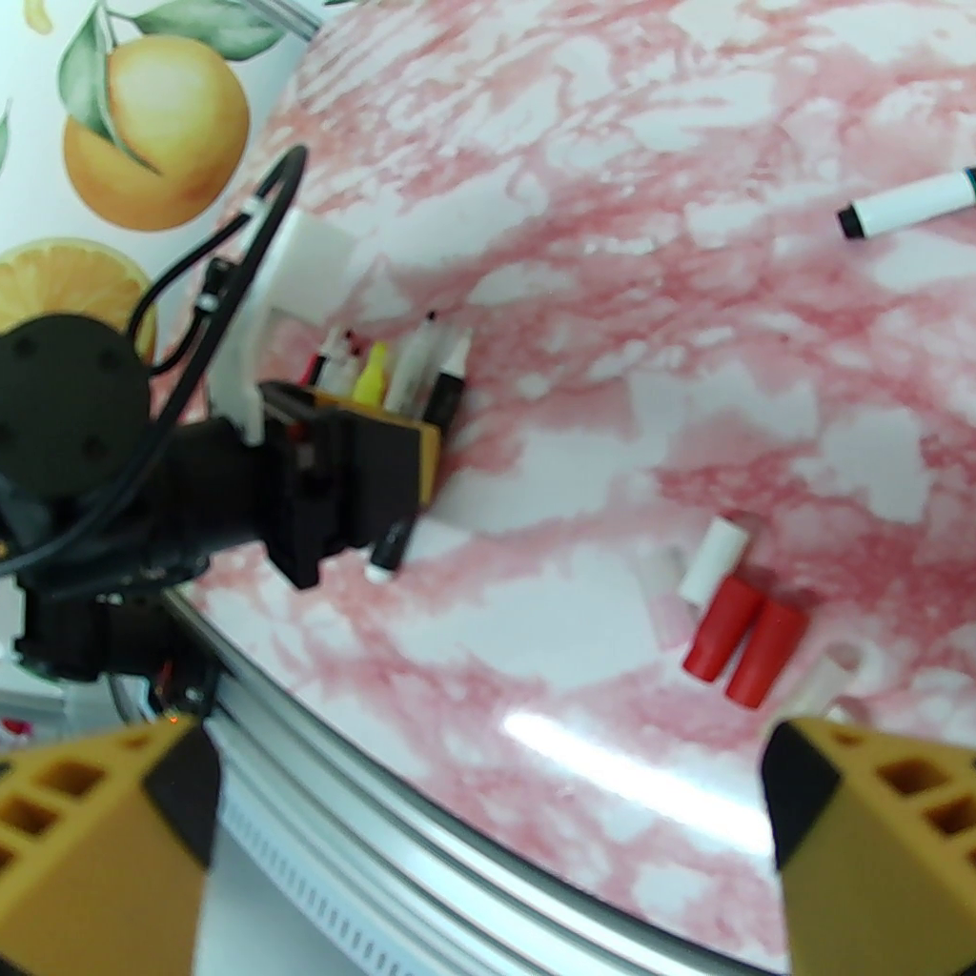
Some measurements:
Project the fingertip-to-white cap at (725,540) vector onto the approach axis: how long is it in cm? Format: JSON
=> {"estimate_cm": 12.0}
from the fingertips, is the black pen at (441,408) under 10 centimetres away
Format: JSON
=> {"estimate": false}
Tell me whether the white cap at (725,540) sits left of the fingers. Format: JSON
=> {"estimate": false}
